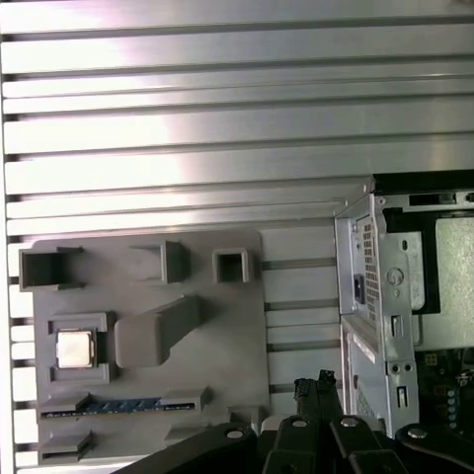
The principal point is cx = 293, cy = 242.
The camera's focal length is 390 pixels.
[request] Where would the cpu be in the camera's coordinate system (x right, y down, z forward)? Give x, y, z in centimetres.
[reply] -20.0, 9.8, 35.4
